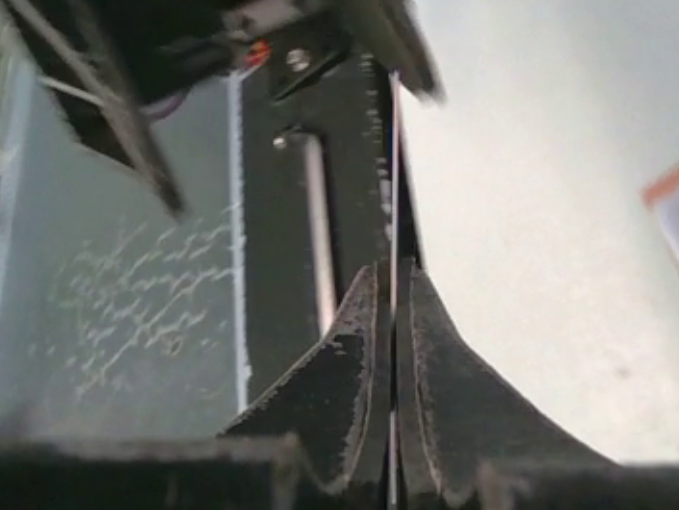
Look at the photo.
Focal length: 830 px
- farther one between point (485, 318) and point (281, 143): point (281, 143)
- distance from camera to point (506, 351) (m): 0.37
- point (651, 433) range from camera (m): 0.31
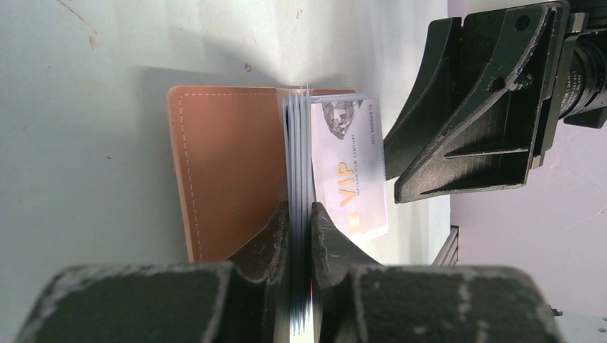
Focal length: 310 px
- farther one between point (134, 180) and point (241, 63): point (241, 63)
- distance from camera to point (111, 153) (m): 0.10
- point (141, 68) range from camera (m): 0.10
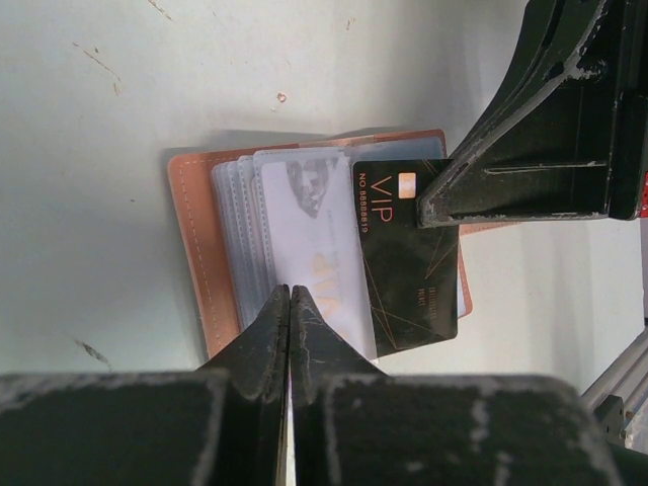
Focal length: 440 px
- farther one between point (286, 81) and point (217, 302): point (286, 81)
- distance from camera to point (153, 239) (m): 0.14
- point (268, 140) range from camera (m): 0.17
